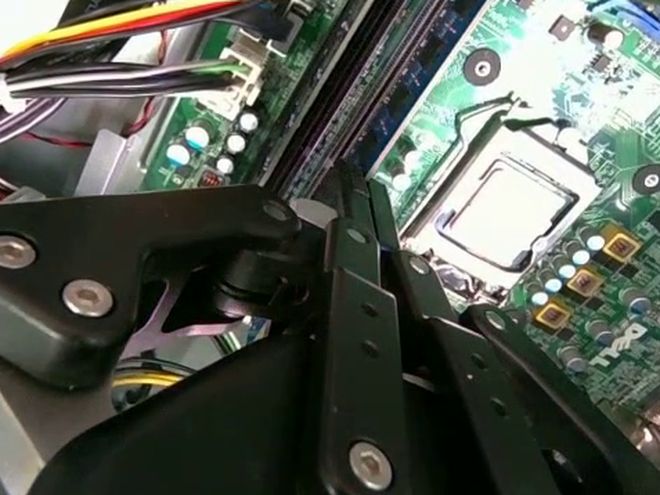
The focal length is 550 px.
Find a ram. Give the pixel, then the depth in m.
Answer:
(417, 65), 0.174 m

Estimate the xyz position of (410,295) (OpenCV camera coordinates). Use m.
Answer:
(0.017, 0.010, 0.116)

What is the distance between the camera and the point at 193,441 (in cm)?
6.5

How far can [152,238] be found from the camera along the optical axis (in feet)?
0.288

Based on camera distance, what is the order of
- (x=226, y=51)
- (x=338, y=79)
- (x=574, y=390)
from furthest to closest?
1. (x=338, y=79)
2. (x=226, y=51)
3. (x=574, y=390)

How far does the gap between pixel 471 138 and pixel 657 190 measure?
7.1cm

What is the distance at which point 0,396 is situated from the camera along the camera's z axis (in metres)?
0.065

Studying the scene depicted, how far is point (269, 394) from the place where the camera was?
0.077m

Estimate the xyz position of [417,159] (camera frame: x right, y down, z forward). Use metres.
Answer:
(0.030, -0.031, 0.192)

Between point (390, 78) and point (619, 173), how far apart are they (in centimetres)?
8.9

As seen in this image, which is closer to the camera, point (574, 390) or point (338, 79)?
point (574, 390)

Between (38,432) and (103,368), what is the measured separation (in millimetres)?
11

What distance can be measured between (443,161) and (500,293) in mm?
60

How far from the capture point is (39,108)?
5.44 inches

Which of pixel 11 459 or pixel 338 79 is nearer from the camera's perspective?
pixel 11 459

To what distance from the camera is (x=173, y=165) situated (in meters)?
0.188

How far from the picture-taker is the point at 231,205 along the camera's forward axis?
0.108 m

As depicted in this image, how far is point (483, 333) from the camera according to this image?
11.9 centimetres
